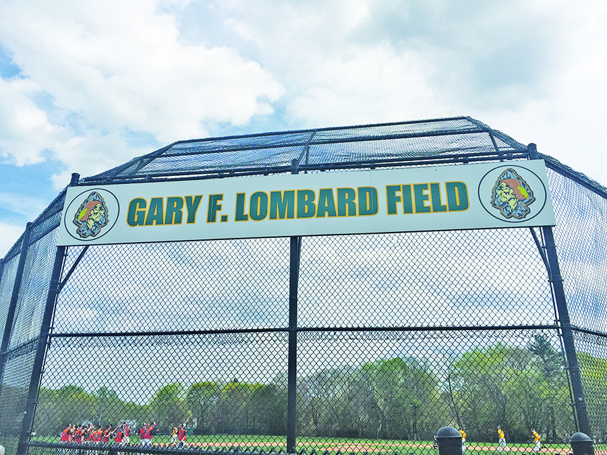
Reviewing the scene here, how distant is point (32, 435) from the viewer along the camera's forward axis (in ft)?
13.5

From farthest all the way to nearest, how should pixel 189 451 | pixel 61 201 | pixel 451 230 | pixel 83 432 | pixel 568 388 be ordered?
pixel 83 432, pixel 61 201, pixel 451 230, pixel 568 388, pixel 189 451

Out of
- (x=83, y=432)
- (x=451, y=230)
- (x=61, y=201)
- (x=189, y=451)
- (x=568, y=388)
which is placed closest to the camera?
(x=189, y=451)

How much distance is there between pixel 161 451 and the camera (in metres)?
2.92

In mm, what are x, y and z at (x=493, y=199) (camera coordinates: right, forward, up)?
(2055, 4320, 307)

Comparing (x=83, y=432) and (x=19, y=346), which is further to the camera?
(x=83, y=432)

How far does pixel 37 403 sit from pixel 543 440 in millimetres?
15287

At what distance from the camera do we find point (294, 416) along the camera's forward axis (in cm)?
374

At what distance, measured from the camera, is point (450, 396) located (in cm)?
416

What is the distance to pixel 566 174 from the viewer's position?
4707mm

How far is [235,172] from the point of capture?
5.01 m

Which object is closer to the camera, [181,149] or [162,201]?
[162,201]

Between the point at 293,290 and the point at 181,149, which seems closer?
the point at 293,290

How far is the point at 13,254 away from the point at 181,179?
4.63m

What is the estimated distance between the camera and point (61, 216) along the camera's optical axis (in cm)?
506

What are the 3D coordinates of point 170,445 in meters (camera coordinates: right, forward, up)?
(-1.15, 3.46, -1.89)

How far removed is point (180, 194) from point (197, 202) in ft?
0.90

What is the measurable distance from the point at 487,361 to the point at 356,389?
1.49 meters

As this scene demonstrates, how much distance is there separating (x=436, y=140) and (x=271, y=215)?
2528 millimetres

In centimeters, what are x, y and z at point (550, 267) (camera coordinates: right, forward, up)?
(242, 392, -40)

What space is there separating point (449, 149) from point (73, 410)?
522cm

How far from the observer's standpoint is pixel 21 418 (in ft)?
15.0

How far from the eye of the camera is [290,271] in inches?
167
